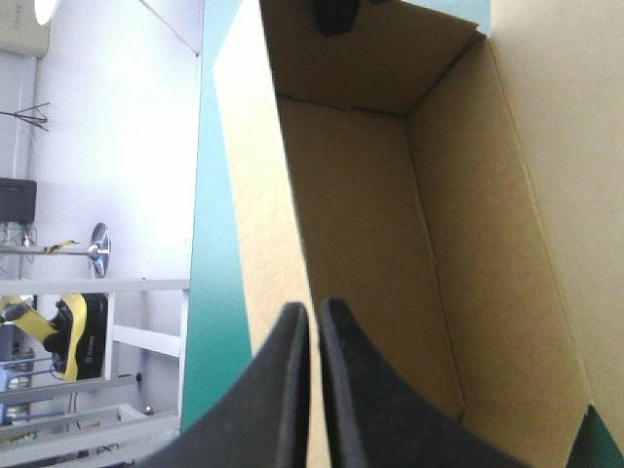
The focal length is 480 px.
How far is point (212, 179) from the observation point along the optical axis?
0.740 m

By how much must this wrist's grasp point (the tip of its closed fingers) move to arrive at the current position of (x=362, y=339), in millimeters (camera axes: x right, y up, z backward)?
(9, 6, 25)

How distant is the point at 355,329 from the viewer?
9.9cm

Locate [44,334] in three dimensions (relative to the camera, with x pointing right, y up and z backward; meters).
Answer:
(-1.697, -0.806, -3.136)

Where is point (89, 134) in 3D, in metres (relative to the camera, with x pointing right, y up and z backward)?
(-1.772, 0.615, -3.934)

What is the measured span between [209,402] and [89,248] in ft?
10.793

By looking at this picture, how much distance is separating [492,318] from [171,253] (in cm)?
254.6

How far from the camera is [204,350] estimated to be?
0.716 metres

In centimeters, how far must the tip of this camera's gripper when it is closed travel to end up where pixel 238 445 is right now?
5.8

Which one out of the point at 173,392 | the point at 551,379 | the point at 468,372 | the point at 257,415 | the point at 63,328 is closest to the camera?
the point at 257,415

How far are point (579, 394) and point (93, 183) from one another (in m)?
3.947

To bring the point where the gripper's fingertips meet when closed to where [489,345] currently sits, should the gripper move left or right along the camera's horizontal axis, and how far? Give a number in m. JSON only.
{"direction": "right", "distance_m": 0.130}

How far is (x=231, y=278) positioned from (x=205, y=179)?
174 mm

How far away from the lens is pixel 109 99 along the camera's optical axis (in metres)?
3.665

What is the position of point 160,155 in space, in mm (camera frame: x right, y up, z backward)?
(-901, 332, -2950)

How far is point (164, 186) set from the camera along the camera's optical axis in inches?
112.77

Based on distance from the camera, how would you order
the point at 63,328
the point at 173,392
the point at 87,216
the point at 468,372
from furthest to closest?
the point at 87,216, the point at 63,328, the point at 173,392, the point at 468,372

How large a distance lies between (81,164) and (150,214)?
1.443m

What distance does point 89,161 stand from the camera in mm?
3899

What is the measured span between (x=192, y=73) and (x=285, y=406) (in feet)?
9.329

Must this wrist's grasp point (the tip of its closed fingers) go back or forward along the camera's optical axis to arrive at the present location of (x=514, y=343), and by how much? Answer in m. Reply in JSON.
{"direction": "forward", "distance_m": 0.213}

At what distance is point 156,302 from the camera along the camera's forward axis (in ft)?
9.058

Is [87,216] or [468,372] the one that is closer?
[468,372]

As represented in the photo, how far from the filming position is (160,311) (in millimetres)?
2719

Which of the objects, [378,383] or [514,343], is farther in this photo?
[514,343]

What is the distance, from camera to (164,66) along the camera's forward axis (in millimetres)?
3008

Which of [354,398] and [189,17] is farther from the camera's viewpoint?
[189,17]
